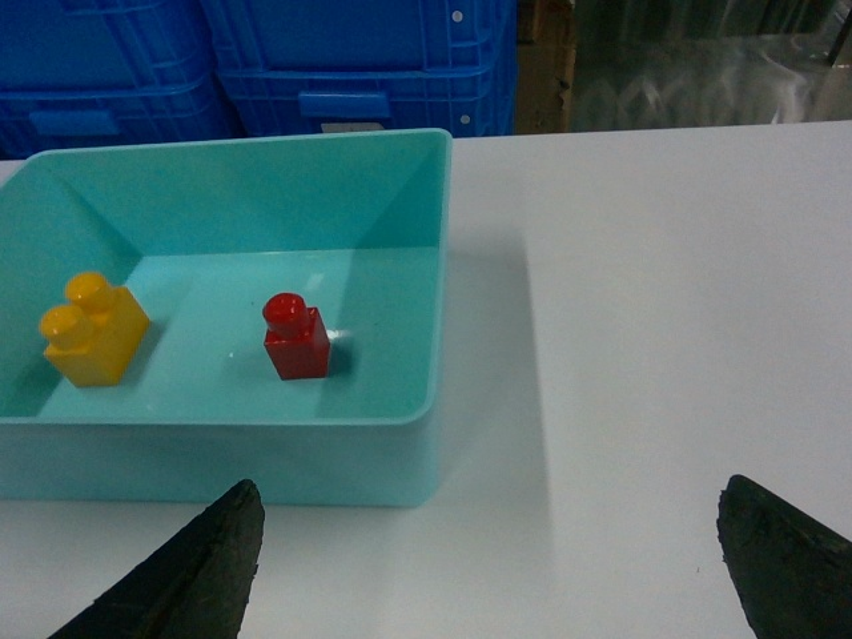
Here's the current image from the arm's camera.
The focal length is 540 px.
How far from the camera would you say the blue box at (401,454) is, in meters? ~0.237 meters
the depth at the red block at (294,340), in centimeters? ~33.0 centimeters
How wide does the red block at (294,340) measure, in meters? ~0.037 meters
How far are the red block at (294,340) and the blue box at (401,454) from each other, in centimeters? ~12.8 centimeters
